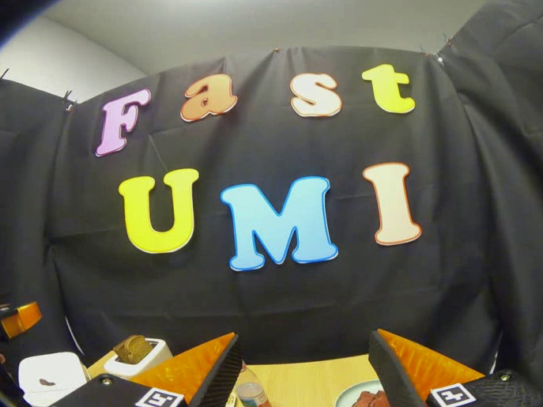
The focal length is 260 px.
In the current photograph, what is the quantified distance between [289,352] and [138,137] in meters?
1.038

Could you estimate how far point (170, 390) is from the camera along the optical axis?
0.069 metres

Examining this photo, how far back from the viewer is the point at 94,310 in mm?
747

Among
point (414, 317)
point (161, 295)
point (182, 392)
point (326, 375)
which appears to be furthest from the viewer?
point (161, 295)

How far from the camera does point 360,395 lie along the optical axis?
0.392m

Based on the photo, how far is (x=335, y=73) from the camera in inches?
35.09

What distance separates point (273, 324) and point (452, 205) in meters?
0.769

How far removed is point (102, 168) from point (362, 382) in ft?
3.841

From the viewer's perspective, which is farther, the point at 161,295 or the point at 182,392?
the point at 161,295

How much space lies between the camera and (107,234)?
801mm

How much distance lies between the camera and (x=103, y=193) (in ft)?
2.705

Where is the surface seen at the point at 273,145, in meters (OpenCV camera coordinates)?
(0.002, -0.225, 0.841)

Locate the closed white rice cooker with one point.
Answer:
(50,377)

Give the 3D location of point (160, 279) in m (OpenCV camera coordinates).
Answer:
(-0.389, 0.282, 0.782)

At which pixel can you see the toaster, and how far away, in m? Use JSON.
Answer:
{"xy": [154, 359], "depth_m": 0.480}

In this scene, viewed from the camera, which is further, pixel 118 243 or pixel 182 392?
pixel 118 243

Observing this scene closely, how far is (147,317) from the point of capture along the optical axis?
0.761 meters

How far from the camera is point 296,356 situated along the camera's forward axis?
70.6cm

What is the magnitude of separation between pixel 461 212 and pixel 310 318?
2.200 feet
